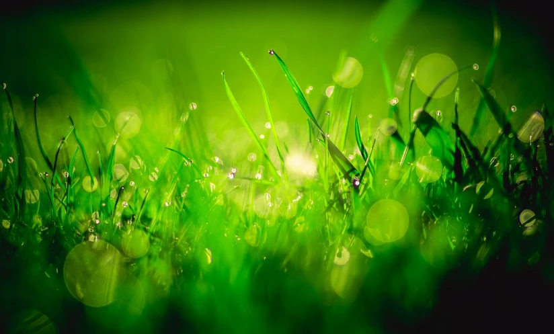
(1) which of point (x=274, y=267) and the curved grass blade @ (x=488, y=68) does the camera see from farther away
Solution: The curved grass blade @ (x=488, y=68) is further.
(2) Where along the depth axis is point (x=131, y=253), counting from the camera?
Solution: Somewhere near 0.112 meters.
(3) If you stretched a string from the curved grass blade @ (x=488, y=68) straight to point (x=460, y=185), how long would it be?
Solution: About 0.036 meters apart.
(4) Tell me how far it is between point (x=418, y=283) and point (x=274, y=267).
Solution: About 0.029 meters apart.
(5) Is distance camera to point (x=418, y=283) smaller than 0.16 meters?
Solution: yes
